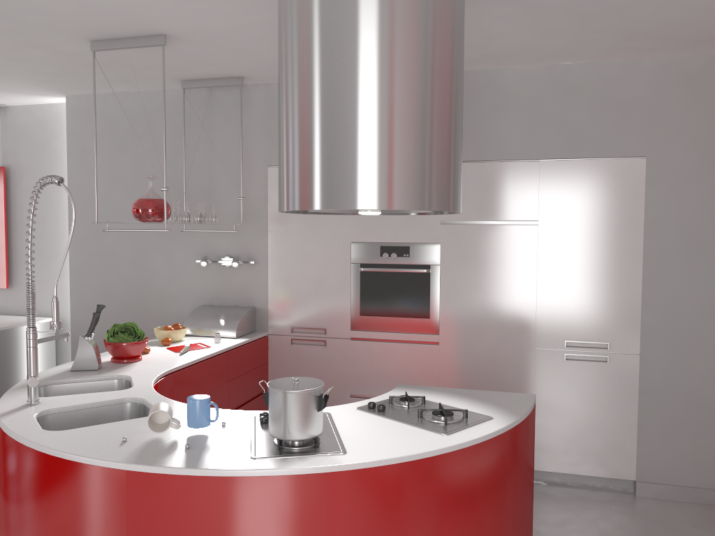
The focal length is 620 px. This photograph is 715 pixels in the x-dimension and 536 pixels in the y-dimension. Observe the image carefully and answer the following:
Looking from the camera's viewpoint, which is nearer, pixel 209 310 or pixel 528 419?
pixel 528 419

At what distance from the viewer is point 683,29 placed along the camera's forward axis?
10.1 feet

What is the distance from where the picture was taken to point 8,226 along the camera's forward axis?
5145 mm

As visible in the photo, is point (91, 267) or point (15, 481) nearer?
point (15, 481)

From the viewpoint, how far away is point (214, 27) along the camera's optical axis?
3.09 meters

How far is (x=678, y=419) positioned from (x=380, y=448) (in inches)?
97.4

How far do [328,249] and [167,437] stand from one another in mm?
2234

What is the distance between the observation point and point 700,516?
11.4 feet

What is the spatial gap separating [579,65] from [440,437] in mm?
2600

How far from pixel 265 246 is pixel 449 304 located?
52.3 inches

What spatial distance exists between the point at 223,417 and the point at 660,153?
287cm

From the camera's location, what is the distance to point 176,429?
2.19m

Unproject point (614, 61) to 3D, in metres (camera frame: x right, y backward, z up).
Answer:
(1.51, -3.65, 1.22)

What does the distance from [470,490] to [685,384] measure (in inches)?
85.4

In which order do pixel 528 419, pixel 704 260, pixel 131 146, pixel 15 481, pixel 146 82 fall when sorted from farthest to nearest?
pixel 131 146
pixel 146 82
pixel 704 260
pixel 528 419
pixel 15 481

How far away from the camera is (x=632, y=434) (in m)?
3.73

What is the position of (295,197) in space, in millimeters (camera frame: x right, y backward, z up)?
(-199, -1993, 228)

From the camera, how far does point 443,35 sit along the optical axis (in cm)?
194

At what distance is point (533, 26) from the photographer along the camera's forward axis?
3048mm

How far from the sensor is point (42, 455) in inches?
79.5

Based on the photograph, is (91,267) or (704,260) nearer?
(704,260)

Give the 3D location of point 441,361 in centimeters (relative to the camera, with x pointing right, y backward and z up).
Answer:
(55, -402, -61)

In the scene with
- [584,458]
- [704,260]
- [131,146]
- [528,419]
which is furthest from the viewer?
[131,146]
